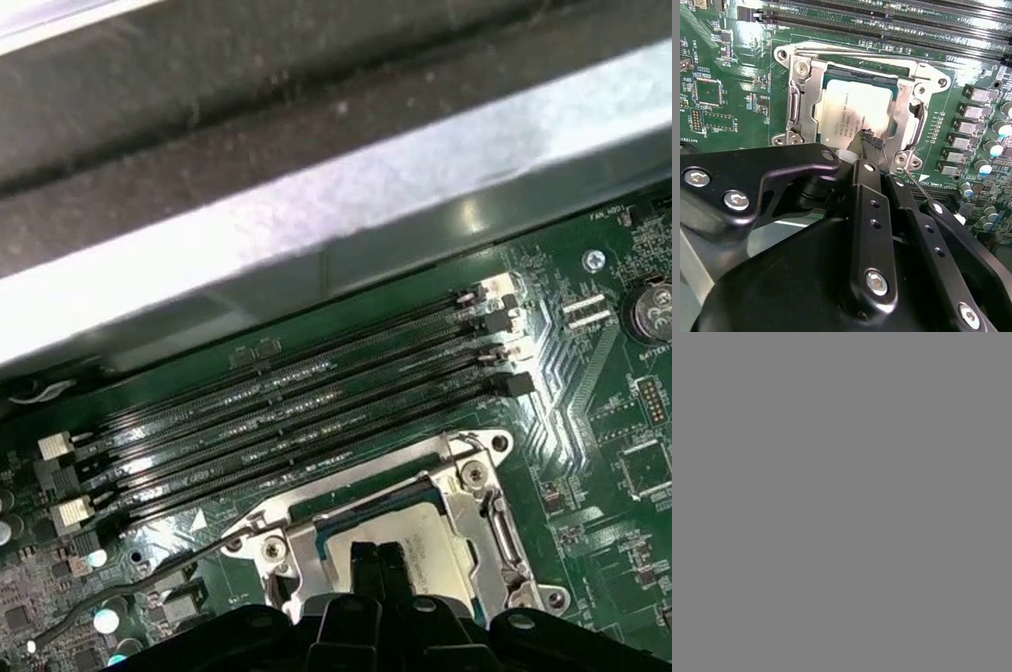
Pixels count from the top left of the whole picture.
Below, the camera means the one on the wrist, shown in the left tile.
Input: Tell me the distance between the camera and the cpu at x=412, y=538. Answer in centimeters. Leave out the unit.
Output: 17.5
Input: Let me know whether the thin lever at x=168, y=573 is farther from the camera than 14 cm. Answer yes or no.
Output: Yes.
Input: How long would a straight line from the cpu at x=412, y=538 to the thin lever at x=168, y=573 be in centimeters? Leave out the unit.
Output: 7.8
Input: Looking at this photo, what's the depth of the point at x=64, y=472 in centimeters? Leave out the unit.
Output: 16.3
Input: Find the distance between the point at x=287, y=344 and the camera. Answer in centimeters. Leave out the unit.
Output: 18.5
